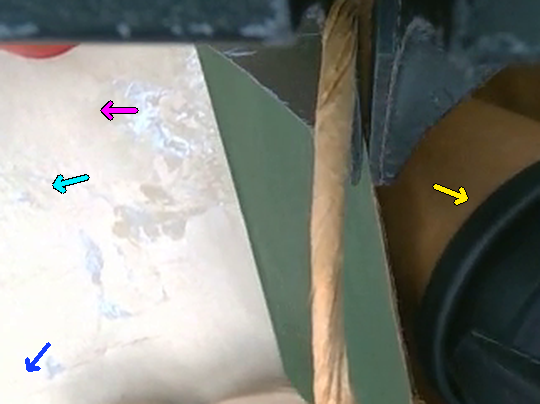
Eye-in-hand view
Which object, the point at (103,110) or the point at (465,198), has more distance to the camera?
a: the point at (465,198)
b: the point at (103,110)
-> b: the point at (103,110)
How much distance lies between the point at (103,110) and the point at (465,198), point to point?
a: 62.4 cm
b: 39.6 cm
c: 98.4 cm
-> b: 39.6 cm
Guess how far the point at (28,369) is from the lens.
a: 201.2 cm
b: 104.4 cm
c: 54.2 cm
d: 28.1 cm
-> c: 54.2 cm
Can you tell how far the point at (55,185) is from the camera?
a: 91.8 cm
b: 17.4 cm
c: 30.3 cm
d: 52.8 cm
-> d: 52.8 cm
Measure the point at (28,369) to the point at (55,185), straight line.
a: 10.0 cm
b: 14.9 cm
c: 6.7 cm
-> b: 14.9 cm
